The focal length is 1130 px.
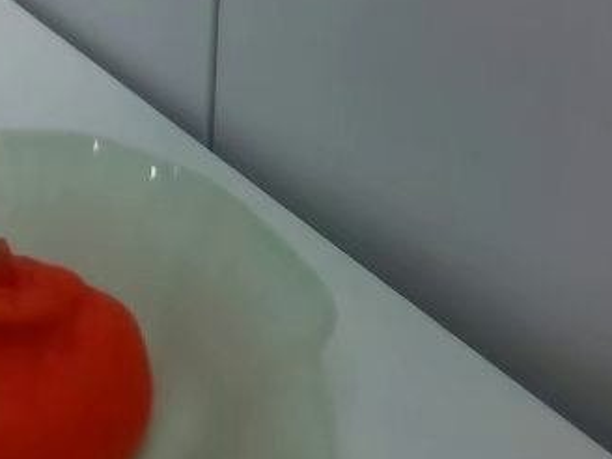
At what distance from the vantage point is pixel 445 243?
43.8 cm

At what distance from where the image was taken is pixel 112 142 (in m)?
0.42

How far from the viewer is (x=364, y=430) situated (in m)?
0.40

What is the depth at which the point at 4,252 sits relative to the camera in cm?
33.8

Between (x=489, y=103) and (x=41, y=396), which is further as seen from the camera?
(x=489, y=103)

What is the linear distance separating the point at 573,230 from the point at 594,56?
6.6 cm

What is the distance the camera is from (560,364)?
1.388ft

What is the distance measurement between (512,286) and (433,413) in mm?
56

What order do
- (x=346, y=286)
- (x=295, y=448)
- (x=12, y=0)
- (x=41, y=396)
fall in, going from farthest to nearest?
(x=12, y=0) → (x=346, y=286) → (x=295, y=448) → (x=41, y=396)

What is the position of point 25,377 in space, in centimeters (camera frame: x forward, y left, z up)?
(33.9, 8.4, -4.4)

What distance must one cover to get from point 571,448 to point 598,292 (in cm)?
5.8

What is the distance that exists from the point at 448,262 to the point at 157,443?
0.442 feet

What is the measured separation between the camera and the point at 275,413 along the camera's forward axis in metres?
0.38

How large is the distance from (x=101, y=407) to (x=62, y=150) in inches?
4.29

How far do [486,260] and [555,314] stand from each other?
3.3 cm

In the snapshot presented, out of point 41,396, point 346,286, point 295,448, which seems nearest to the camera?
point 41,396

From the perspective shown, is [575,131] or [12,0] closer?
[575,131]

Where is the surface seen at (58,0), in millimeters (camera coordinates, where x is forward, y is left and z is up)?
(562, 122, 113)

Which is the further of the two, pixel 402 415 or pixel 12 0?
pixel 12 0

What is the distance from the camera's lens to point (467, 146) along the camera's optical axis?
1.335ft

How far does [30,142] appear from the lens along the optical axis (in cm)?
41.5

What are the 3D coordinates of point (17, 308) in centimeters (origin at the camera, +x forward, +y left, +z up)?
(33.4, 8.5, -2.3)

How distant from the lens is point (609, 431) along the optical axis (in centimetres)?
41.9
